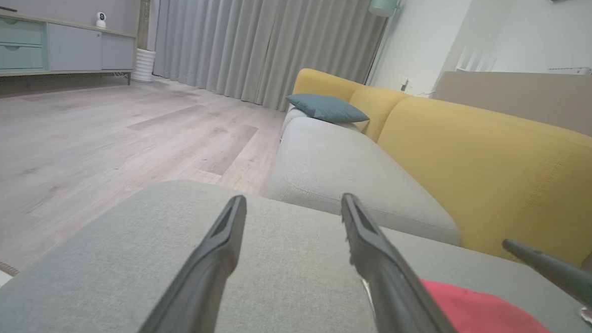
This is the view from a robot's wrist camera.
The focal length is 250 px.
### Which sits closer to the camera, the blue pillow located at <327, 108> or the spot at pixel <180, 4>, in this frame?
The blue pillow located at <327, 108> is nearer.

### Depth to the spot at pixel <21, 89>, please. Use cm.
Maybe 162.2cm.

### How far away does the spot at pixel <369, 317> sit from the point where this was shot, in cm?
Its depth is about 26.3cm.

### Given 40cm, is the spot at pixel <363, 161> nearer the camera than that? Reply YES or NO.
NO

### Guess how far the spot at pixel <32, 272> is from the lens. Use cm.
Approximately 22.5cm.

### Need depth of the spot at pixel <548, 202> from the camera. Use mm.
Somewhere near 578mm.

